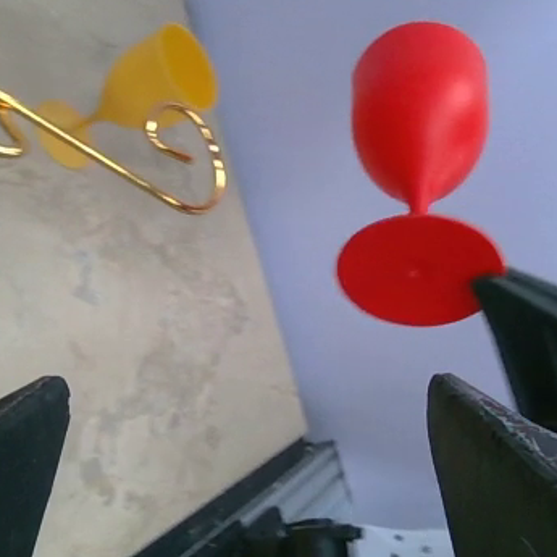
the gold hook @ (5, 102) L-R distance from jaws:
left: 86 mm
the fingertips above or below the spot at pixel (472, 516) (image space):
above
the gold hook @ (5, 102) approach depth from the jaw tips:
110 mm
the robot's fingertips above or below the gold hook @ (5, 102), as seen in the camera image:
below
